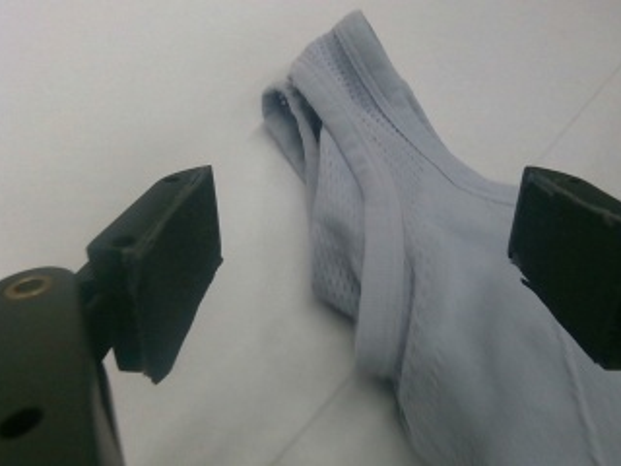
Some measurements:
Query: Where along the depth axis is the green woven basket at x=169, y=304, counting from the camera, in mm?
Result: green woven basket not found
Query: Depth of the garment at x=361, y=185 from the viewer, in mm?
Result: roughly 182 mm
